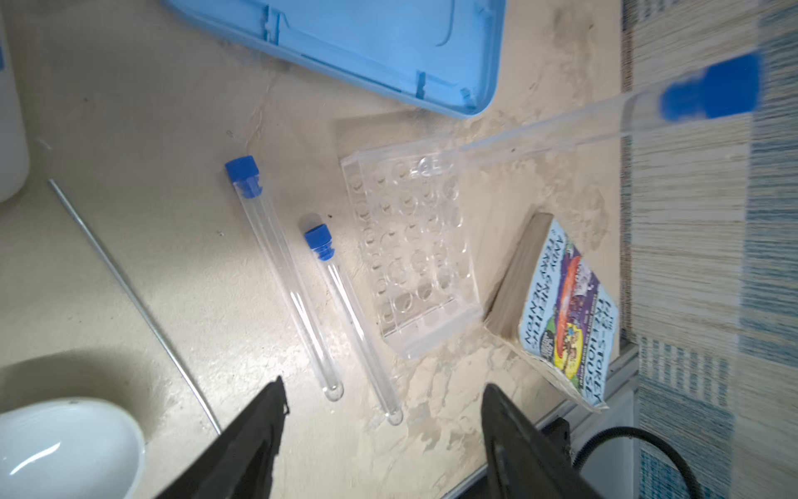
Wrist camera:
As seen in the frame, on which horizontal side of the fingertips is the pale blue plastic lid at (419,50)?
Right.
In the wrist camera's frame, what's the left/right, up/down and forward/back translation from the small white dish at (70,442) to the test tube at (242,169)? Report lengths in m.
0.066 meters to the right / 0.125 meters up / 0.028 meters forward.
If the robot picked up the book, would it need to carry it left or right to reach the small white dish at (70,442)?
Left.
Would a 0.1 meters advance along the gripper axis leave the fingertips short of the level of the pale blue plastic lid?
Yes.
Image-space vertical direction of the pale blue plastic lid relative to the book: up or down?
Up.
